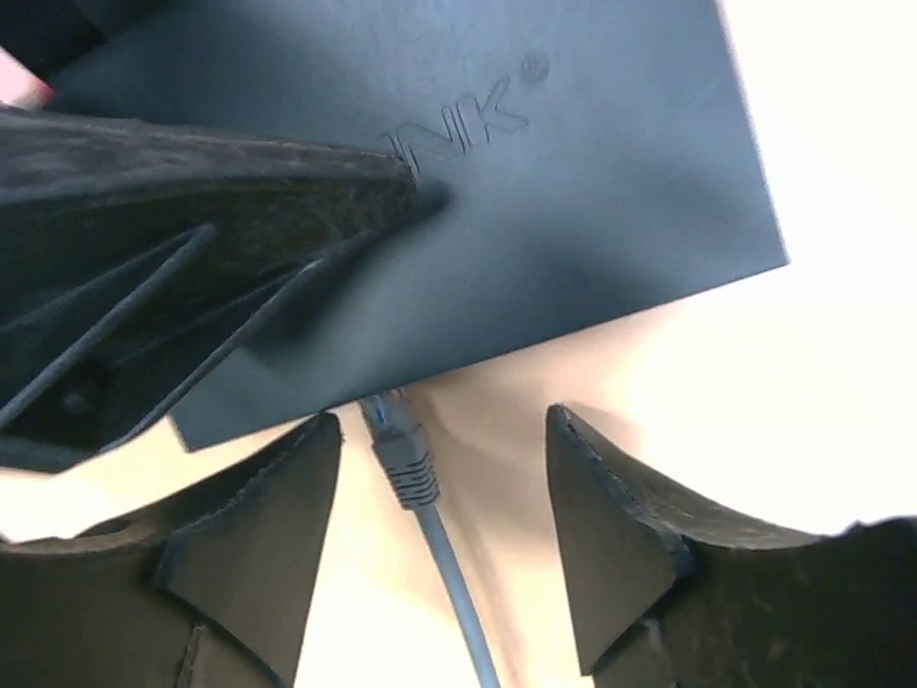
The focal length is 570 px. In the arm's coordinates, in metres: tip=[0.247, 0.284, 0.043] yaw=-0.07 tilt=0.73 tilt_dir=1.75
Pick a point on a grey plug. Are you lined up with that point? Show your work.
Grey plug: at (403, 456)
Where the gripper would land if lowered straight down: (460, 399)
Gap right in the image ≈ -0.014 m
Gap up in the image ≈ -0.014 m
Image right, in the arm's axes = (cos(yaw), sin(yaw)) = (cos(-0.07), sin(-0.07)) = (0.998, -0.070)
Image up, in the arm's axes = (-sin(yaw), cos(yaw)) = (0.070, 0.998)
Move = gap right × image right + gap up × image up = -0.014 × (0.998, -0.070) + (-0.014) × (0.070, 0.998) = (-0.015, -0.013) m
New position = tip + move = (0.247, 0.284) + (-0.015, -0.013) = (0.232, 0.271) m
Length of the move = √((-0.015)² + (-0.013)²) = 0.01985 m
Lined up (within 0.02 m)? 0.01985 < 0.02, so yes
